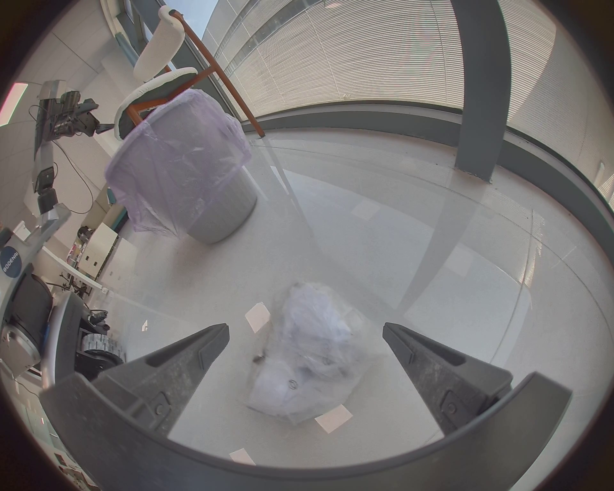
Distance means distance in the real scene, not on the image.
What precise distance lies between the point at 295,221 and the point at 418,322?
21.6 centimetres

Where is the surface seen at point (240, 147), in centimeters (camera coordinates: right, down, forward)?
(-10.7, -16.1, 23.5)

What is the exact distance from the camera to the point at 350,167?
0.294 m

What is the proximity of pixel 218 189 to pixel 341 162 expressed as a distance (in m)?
0.240

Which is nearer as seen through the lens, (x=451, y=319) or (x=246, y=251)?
(x=451, y=319)

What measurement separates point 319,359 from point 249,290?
0.443ft

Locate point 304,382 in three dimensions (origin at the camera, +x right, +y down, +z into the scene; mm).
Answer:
(-2, 137, 138)

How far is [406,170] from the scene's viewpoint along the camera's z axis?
0.237m

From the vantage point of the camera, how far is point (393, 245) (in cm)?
18.3

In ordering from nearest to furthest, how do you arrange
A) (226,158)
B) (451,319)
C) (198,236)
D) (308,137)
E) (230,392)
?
(451,319) < (230,392) < (226,158) < (198,236) < (308,137)

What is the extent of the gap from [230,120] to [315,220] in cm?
21.7

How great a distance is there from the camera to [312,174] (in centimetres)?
32.9

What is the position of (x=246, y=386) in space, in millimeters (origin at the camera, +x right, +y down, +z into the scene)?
(-70, 164, 151)

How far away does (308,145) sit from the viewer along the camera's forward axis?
0.420m

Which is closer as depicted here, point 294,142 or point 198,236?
point 198,236

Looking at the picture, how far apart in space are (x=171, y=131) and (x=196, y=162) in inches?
2.22

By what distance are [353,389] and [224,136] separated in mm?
354

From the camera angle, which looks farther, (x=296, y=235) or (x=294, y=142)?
(x=294, y=142)

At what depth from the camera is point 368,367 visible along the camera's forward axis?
127 mm

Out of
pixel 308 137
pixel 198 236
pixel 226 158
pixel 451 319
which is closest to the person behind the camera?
pixel 451 319

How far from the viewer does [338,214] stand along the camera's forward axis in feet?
0.789

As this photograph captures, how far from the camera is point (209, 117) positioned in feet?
0.593

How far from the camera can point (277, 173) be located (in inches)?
15.29
